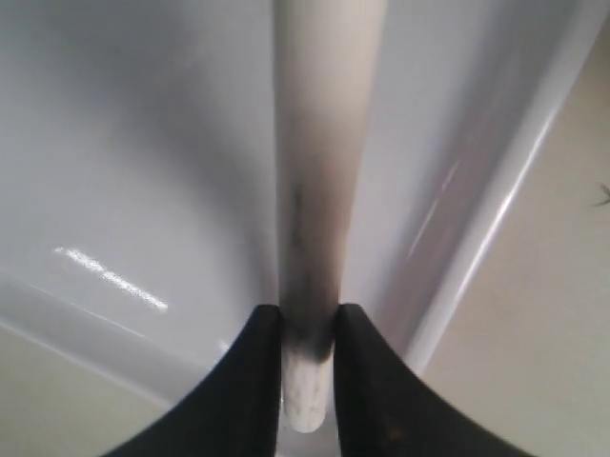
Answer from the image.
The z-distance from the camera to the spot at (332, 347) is 11.7 centimetres.
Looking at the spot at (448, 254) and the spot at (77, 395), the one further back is the spot at (77, 395).
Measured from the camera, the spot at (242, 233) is 15.0 centimetres away.
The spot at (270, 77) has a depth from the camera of 12.7 centimetres.
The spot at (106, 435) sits 22.0 centimetres from the camera.
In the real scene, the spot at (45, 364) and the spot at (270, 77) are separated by 17.4 centimetres, point to point.
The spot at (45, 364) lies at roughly 21.4 centimetres from the camera.
